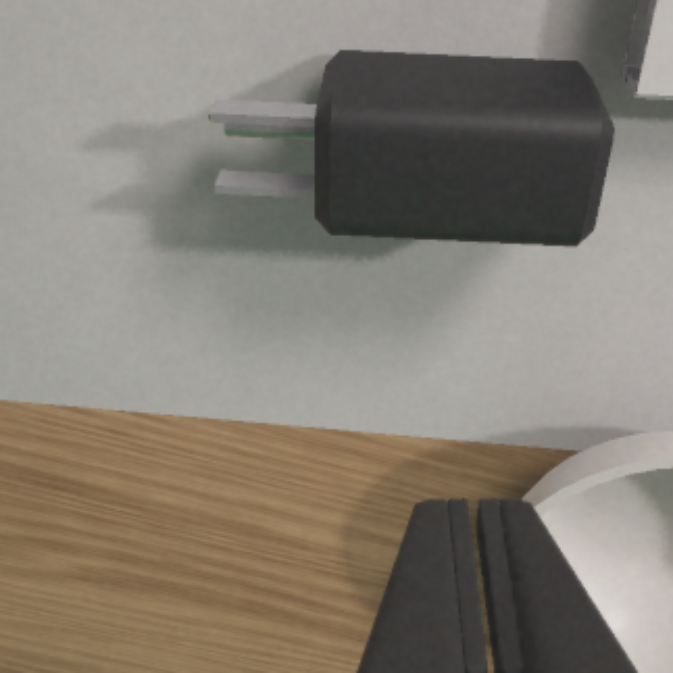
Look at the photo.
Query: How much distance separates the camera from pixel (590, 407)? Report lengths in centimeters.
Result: about 21.1 cm
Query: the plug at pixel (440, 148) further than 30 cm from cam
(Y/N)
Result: N
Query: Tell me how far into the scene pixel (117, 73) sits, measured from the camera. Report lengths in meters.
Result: about 0.174 m
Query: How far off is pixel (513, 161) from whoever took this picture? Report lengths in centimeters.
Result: about 14.6 cm
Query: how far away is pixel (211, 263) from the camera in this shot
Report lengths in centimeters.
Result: about 19.6 cm
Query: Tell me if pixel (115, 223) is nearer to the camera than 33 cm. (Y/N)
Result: Y
